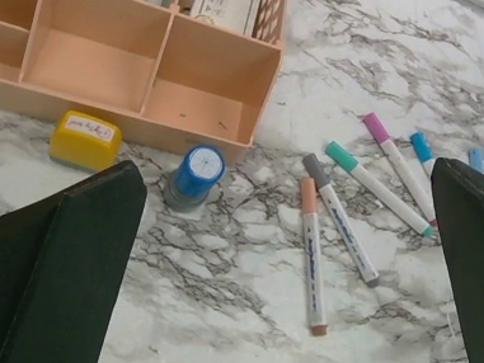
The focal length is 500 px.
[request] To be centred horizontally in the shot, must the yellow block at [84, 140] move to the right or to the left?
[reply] Right.
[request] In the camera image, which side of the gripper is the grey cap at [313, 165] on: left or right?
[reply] Right.
